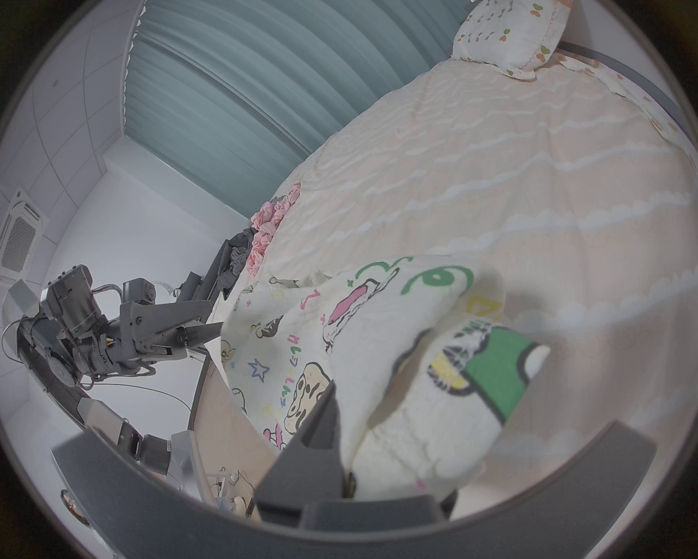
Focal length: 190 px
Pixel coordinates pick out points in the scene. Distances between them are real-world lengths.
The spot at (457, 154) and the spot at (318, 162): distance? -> Somewhere around 32.3 inches.
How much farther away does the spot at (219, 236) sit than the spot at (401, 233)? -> The spot at (219, 236) is 81.7 inches farther back.
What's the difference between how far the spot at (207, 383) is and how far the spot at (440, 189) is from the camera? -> About 72.0 inches.
